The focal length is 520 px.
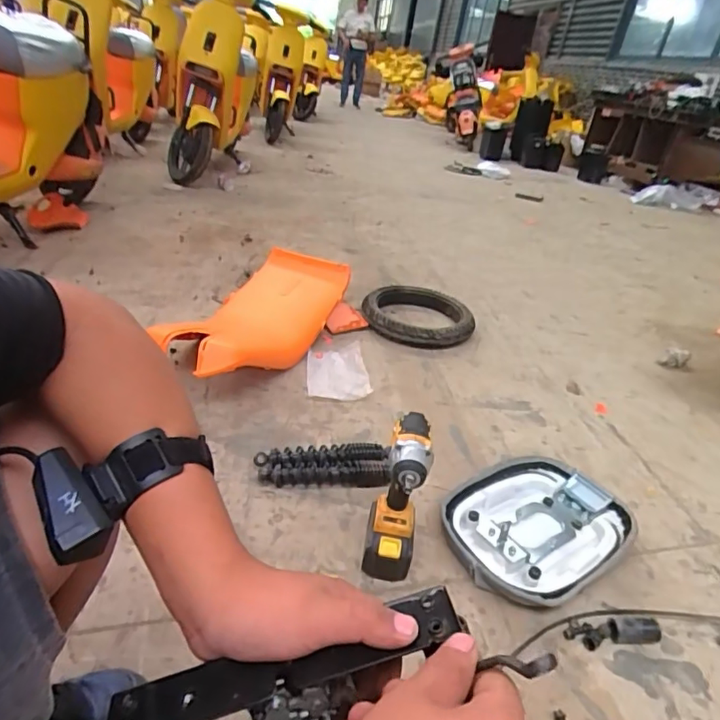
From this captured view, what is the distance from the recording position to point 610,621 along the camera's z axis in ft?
2.738

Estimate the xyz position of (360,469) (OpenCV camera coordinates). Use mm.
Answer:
(1, 219, 1044)

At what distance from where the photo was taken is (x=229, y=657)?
0.302 metres

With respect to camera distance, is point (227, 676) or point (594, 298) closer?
point (227, 676)

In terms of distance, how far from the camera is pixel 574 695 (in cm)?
73.5

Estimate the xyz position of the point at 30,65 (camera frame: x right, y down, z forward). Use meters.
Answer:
(-1.006, -0.900, 1.595)

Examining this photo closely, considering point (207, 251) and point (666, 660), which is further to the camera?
point (207, 251)

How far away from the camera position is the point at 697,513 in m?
1.112

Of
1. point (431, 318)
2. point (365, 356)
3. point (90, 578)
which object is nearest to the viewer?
point (90, 578)

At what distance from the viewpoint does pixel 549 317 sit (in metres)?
1.899

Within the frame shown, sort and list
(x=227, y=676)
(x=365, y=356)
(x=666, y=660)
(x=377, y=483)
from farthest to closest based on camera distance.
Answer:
(x=365, y=356) → (x=377, y=483) → (x=666, y=660) → (x=227, y=676)

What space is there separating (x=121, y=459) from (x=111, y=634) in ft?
1.762

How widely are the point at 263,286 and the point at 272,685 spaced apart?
1.410 m

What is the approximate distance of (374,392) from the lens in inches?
53.53

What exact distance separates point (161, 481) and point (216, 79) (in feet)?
8.575

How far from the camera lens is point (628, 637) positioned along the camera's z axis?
81.0 centimetres

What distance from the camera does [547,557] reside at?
0.944 metres

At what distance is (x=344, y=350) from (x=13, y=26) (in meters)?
1.366

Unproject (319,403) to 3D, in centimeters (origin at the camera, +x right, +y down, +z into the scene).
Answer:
(-9.8, 10.7, 126.9)

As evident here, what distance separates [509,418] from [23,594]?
1152 millimetres

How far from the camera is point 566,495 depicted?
1.076 metres

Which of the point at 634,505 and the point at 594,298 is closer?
the point at 634,505

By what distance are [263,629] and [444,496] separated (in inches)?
30.77
